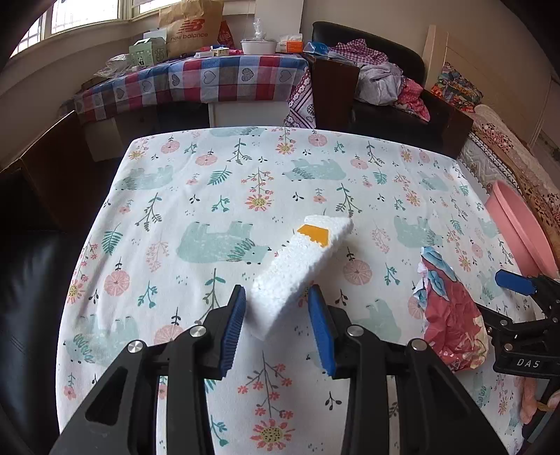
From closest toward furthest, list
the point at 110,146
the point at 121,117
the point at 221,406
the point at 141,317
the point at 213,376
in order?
the point at 213,376 → the point at 221,406 → the point at 141,317 → the point at 121,117 → the point at 110,146

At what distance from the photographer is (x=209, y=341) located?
72mm

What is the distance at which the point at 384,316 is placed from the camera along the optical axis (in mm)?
132

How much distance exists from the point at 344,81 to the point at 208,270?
0.879m

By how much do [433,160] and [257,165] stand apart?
0.956 ft

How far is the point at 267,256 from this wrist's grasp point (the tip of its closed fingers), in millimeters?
32

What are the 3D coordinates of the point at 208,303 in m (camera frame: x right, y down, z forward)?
(-0.045, 0.042, 0.128)

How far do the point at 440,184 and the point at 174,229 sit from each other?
343 millimetres

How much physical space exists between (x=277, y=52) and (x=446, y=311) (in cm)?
123.4

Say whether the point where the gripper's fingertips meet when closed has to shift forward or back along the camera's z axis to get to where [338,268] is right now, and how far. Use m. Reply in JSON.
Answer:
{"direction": "forward", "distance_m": 0.023}

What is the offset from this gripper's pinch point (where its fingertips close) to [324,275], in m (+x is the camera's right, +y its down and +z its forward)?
(0.032, -0.008, 0.018)

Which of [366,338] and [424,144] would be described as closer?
[366,338]

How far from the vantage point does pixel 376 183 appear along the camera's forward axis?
0.221 metres

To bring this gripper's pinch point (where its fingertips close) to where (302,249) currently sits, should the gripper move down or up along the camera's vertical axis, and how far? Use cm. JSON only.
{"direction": "up", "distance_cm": 2.8}

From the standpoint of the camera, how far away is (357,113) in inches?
30.13

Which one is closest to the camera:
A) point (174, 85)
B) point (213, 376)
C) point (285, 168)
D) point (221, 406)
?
point (213, 376)

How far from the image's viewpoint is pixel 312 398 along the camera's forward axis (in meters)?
0.098

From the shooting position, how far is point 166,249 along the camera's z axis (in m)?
0.148

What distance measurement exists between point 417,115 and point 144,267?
134.4cm

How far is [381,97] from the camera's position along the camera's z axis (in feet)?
2.510

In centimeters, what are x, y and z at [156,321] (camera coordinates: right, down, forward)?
(-7.9, 5.4, 11.5)

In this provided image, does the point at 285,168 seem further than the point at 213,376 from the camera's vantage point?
Yes

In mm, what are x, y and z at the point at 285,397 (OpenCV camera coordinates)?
(4, 90, 97)

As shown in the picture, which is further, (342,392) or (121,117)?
(121,117)

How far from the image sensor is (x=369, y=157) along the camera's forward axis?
0.825 ft

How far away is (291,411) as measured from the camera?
3.63 inches

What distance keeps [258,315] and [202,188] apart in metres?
0.132
